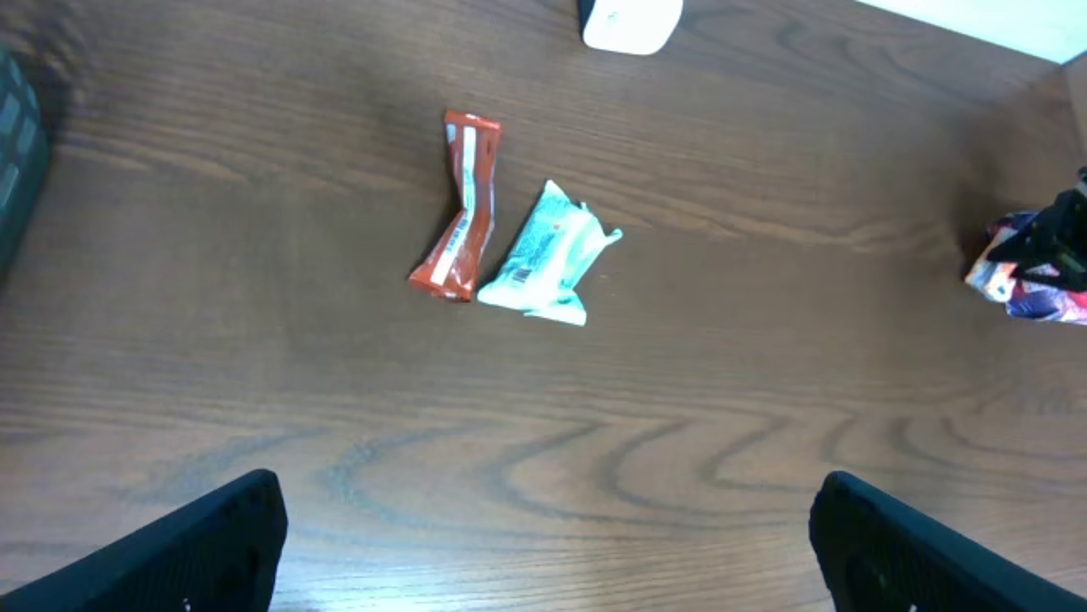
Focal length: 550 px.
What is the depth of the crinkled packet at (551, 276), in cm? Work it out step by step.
Physical span: about 10.2 cm
Edge pixels: (528, 314), (591, 213)
Span in pixels = sqrt((591 - 528)^2 + (314 - 213)^2) = 119 px
Depth = focal length * physical span / span in pixels = 550 * 10.2 / 119 = 47.1 cm
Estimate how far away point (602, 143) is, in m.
0.528
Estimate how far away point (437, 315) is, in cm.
43.9
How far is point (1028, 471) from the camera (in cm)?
61.5
